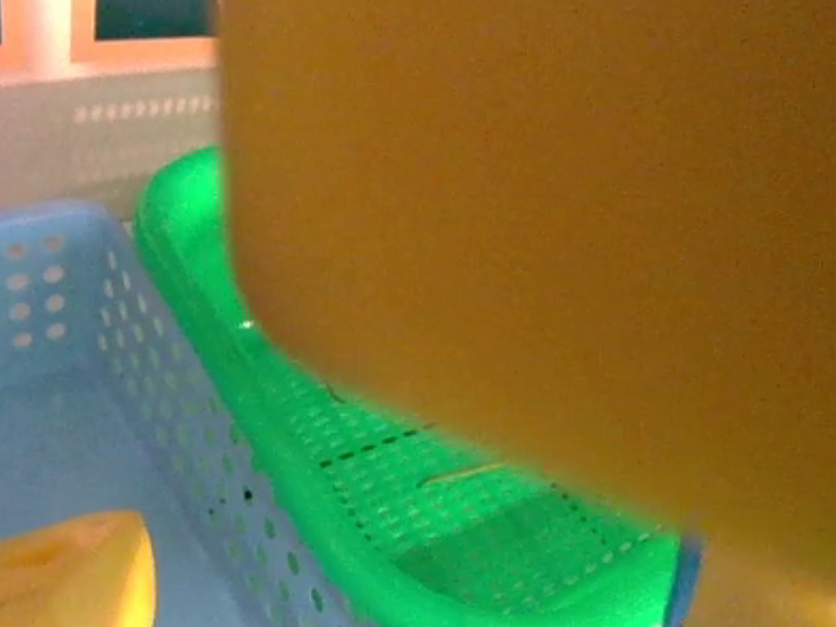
in-plane offset from the gripper's centerline to the green basket near (495, 572) = right by 3.6 cm, down by 20.3 cm
the light blue basket near (35, 393) fingertip range = 31.8 cm
the green basket near (495, 572) z-depth = 34.9 cm
